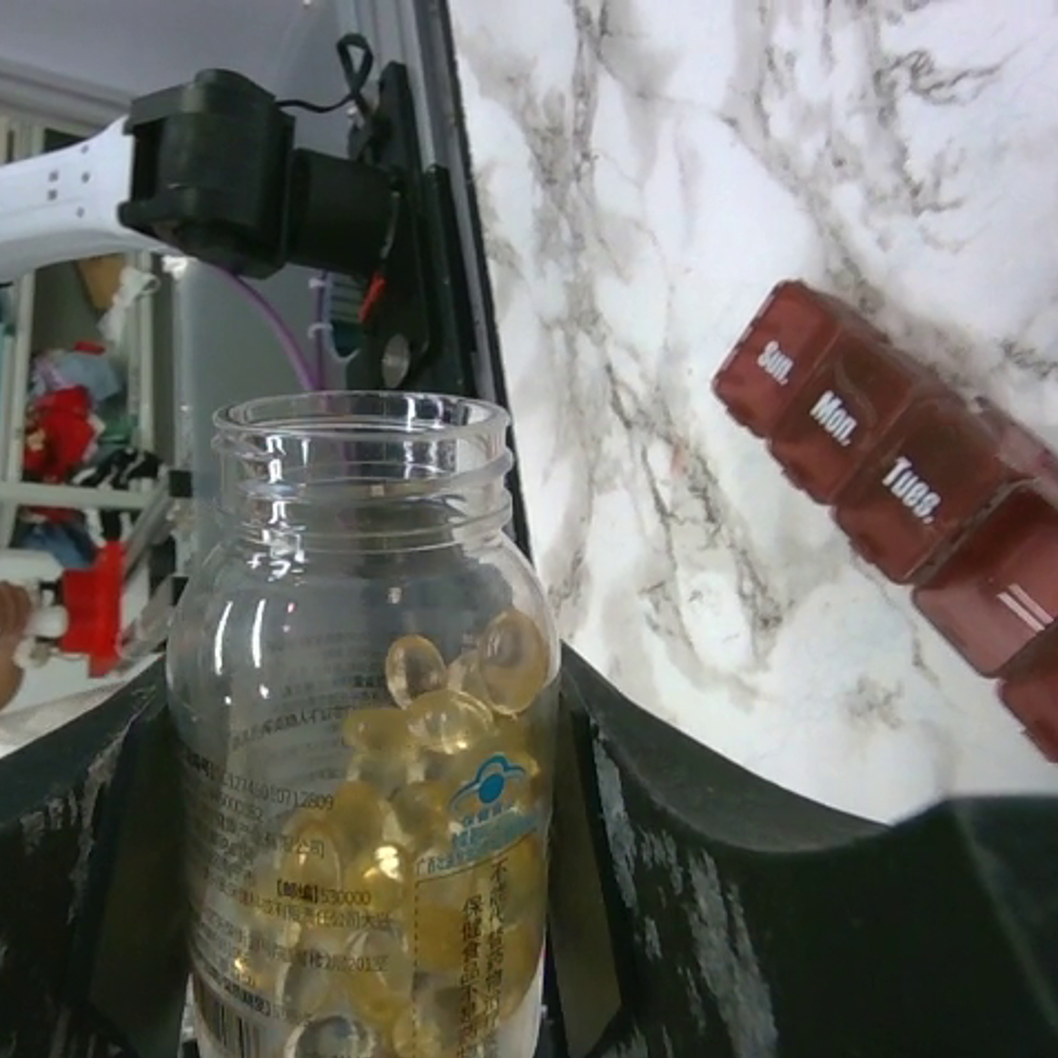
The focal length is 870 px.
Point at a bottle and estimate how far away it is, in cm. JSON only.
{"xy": [364, 655], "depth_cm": 9.5}
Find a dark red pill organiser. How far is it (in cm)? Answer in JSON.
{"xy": [941, 489], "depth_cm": 19.8}
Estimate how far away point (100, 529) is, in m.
2.29
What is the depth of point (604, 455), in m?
0.34
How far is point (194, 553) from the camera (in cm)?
89.2
